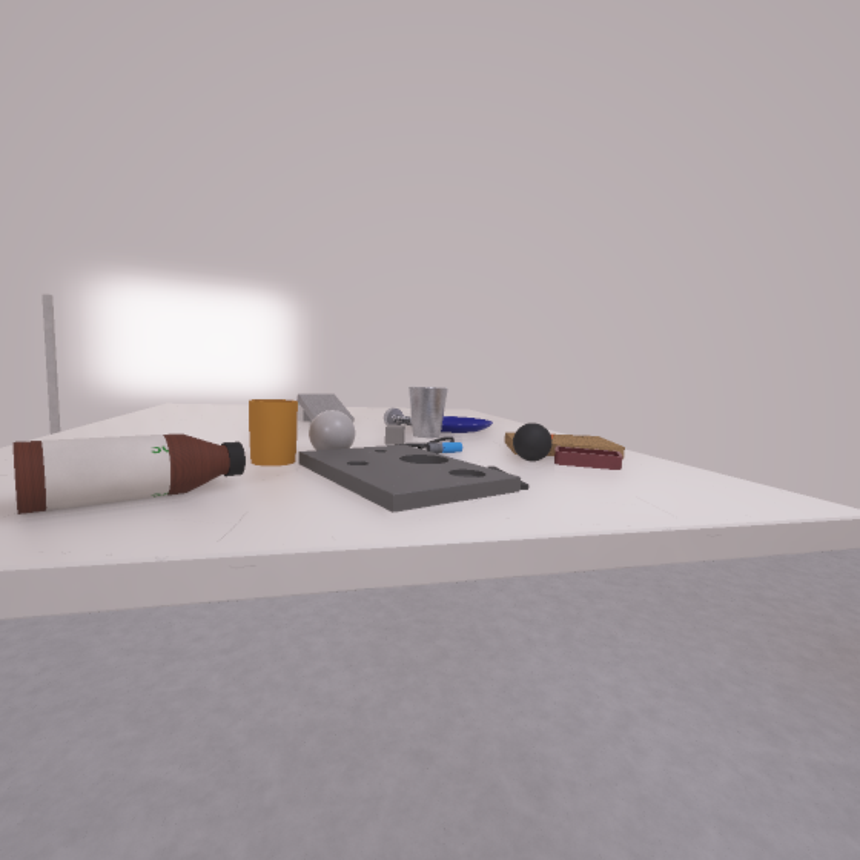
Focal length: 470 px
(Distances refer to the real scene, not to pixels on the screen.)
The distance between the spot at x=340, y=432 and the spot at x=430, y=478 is 18 cm.
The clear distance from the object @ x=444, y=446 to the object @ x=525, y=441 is 7 cm.
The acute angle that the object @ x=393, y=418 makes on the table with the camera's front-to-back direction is 37°.
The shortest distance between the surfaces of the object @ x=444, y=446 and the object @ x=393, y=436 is 6 cm.
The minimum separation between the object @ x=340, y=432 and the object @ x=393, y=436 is 9 cm.
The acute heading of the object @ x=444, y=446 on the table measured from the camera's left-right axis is 26°.
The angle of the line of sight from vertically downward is 83°.
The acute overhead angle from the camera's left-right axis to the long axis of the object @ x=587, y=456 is 16°.
